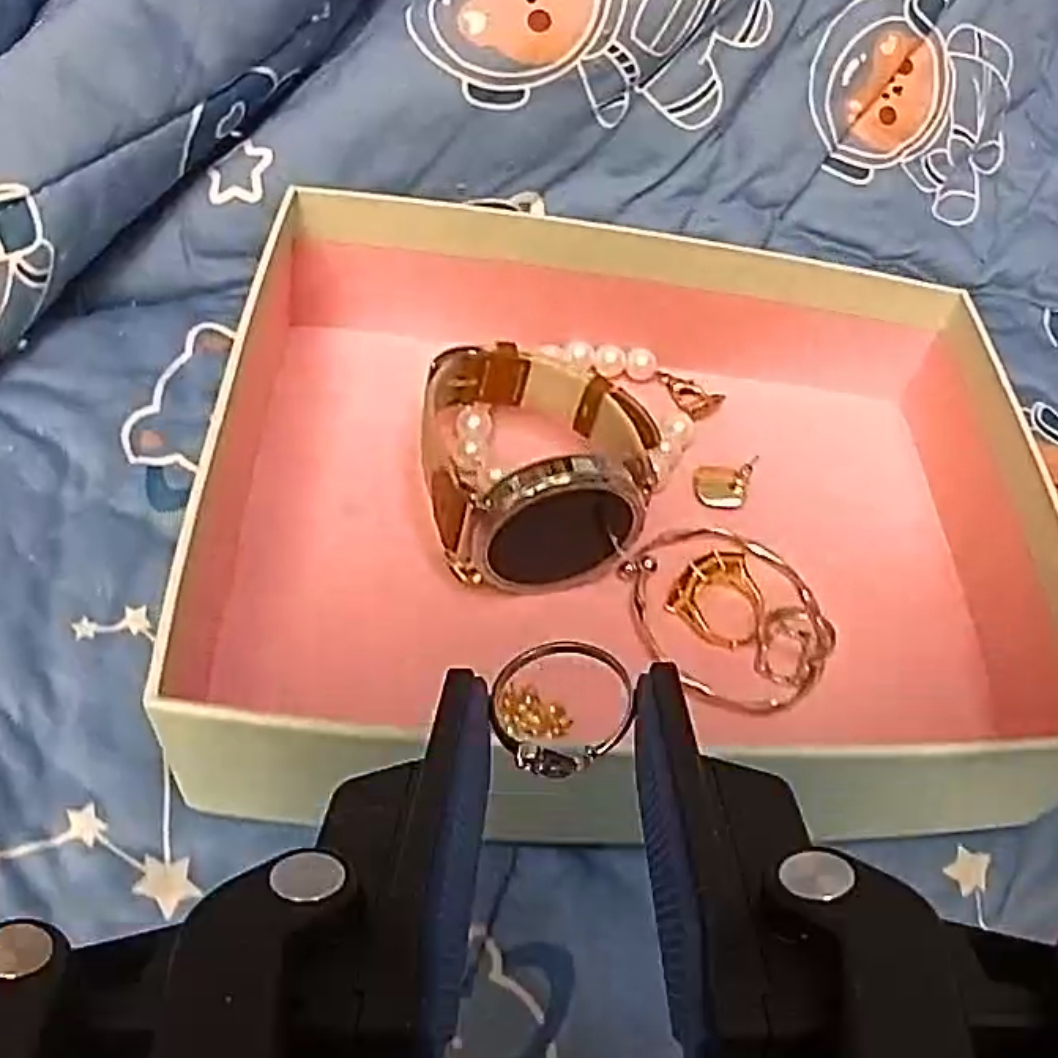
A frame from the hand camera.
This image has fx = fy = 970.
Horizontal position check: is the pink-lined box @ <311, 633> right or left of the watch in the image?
left
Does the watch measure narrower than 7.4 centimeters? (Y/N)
Y
